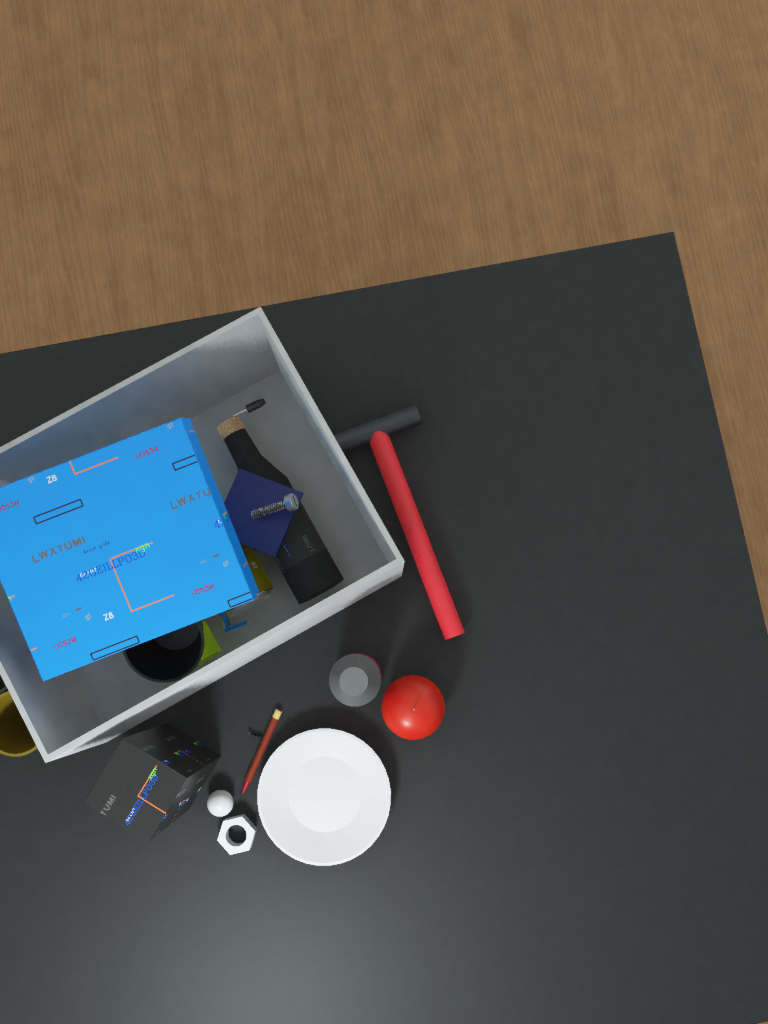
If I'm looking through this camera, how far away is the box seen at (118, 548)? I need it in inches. about 40.3 inches
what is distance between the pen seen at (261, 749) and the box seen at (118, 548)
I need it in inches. about 13.0 inches
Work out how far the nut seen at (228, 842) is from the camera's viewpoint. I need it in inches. about 46.9 inches
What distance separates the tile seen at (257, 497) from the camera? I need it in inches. about 46.7 inches
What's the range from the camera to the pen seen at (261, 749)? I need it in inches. about 47.8 inches
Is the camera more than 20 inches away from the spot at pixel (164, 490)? yes
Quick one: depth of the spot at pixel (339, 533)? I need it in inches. about 49.3 inches
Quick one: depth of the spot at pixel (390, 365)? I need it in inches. about 50.5 inches
